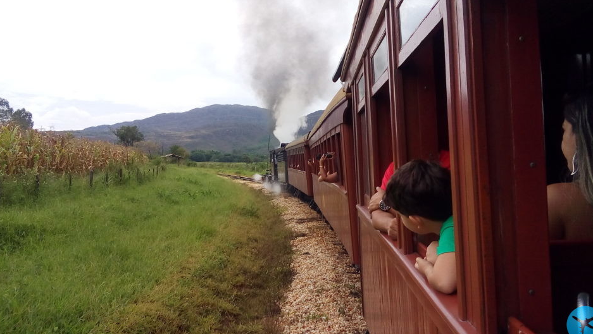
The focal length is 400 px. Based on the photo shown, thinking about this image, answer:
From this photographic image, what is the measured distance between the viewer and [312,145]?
9.34 m

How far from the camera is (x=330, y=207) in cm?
685

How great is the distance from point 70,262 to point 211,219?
148 inches

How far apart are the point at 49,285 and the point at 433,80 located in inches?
153

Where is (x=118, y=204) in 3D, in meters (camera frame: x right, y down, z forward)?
(-3.50, 0.74, 7.69)

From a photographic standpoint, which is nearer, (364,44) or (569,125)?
(569,125)

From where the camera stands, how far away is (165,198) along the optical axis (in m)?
9.83

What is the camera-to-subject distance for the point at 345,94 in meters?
4.04

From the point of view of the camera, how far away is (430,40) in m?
1.32

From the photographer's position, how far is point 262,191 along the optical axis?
59.6 feet

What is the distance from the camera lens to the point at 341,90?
15.8 ft

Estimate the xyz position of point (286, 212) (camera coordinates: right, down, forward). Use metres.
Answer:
(-0.30, 1.34, 11.49)

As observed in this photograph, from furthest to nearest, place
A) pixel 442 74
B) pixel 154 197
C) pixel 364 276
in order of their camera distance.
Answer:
pixel 154 197 > pixel 364 276 > pixel 442 74

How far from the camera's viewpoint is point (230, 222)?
8241 millimetres

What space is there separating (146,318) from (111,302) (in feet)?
1.54

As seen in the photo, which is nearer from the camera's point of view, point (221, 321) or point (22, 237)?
point (221, 321)

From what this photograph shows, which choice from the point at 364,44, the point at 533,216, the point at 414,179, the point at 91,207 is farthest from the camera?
the point at 91,207

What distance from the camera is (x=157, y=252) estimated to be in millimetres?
5391

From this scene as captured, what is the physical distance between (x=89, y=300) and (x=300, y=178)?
8.53 m

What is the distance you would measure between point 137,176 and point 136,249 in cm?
678

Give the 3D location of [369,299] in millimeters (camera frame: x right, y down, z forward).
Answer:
(573, 1046, 3122)

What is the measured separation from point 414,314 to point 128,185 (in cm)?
1005

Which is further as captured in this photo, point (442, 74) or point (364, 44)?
point (364, 44)
